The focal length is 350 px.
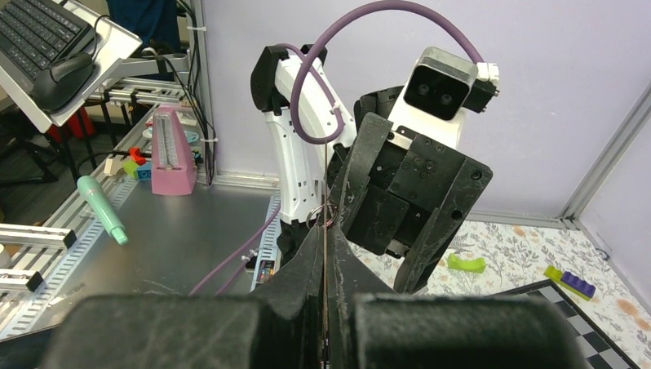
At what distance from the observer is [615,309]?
0.72m

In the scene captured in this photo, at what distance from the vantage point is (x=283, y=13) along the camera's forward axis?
0.72 m

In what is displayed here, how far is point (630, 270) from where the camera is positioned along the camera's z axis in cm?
81.3

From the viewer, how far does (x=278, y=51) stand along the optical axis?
1.612 ft

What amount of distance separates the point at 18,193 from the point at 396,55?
7.513 ft

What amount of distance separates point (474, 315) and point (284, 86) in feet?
1.65

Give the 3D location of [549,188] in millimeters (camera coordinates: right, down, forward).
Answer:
(620, 12, 965)

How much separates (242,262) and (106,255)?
267 millimetres

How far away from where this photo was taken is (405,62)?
776mm

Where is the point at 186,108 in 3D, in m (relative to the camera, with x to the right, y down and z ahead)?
(-0.321, -0.176, 0.817)

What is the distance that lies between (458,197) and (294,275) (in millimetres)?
179

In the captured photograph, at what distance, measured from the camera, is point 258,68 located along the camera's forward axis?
53.4 centimetres

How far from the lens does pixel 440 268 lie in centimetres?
76.4

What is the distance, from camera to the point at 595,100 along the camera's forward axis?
0.81m

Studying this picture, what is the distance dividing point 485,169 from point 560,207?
95.4 cm

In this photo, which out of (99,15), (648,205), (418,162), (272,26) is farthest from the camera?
(648,205)

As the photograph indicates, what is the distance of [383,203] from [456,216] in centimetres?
5.4

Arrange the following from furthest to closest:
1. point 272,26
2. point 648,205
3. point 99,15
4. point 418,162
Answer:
1. point 648,205
2. point 272,26
3. point 99,15
4. point 418,162

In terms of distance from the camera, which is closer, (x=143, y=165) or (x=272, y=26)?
(x=272, y=26)

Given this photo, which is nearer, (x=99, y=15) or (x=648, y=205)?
(x=99, y=15)

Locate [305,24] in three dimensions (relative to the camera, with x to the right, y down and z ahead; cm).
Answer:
(-4.1, -33.0, 73.0)

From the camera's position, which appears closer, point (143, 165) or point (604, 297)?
point (604, 297)

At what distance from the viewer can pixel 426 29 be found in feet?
2.41
